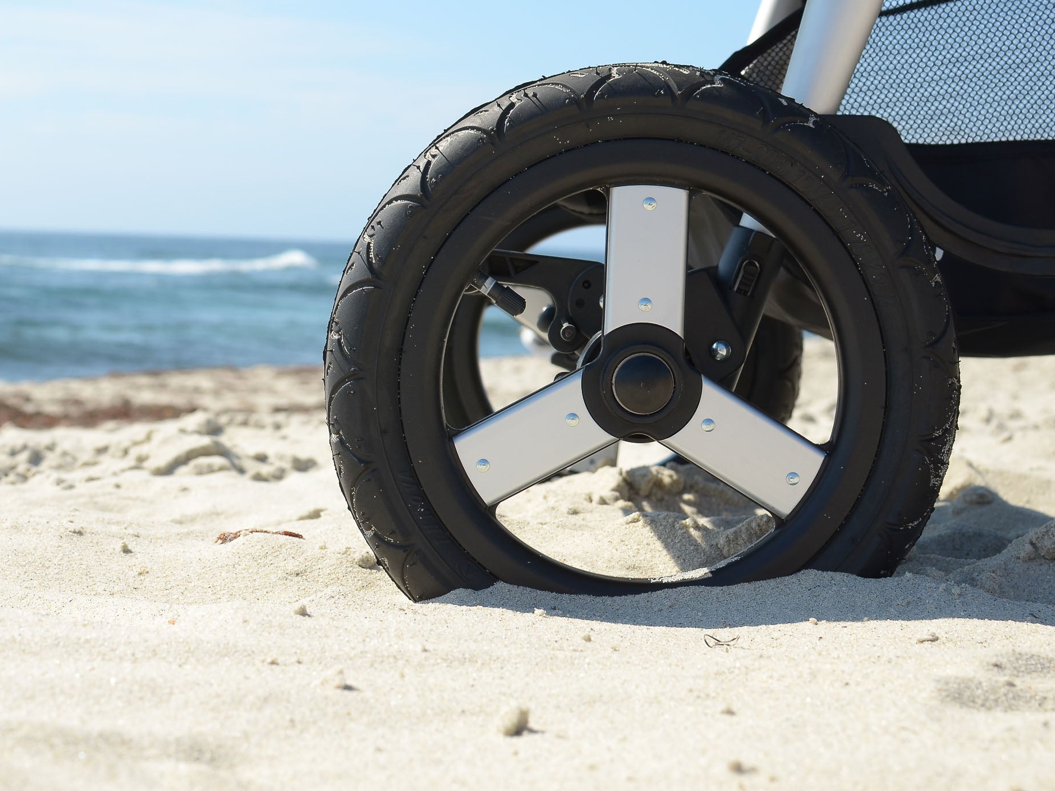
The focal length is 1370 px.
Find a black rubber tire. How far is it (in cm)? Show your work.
Position in the image: (600, 119)
Edge pixels: (330, 340), (948, 312)
Apparent size = √((948 - 330)² + (340 - 312)²) = 619 px
Actual size ≈ 28.1 cm
Distance from the camera = focal length · actual size / apparent size = 1370 · 28.1 / 619 = 62.2 cm
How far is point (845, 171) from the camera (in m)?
0.62
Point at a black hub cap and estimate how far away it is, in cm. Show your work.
Position in the image: (641, 384)
Edge pixels: (635, 325), (647, 440)
Apparent size = √((647 - 635)² + (440 - 325)²) = 116 px
Actual size ≈ 5.3 cm
Distance from the camera = focal length · actual size / apparent size = 1370 · 5.3 / 116 = 62.6 cm
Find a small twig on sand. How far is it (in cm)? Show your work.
Position in the image: (248, 532)
Edge pixels: (214, 540), (302, 536)
Apparent size = √((302 - 214)² + (540 - 536)²) = 88 px
Actual size ≈ 5.0 cm
Distance from the camera = focal length · actual size / apparent size = 1370 · 5.0 / 88 = 77.8 cm
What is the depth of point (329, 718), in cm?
50.7
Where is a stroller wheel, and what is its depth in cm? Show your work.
Position in the image: (639, 341)
Edge pixels: (324, 357), (948, 325)
Apparent size = √((948 - 324)² + (357 - 325)²) = 625 px
Actual size ≈ 28.6 cm
Distance from the camera = focal length · actual size / apparent size = 1370 · 28.6 / 625 = 62.7 cm
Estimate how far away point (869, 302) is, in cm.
62.3
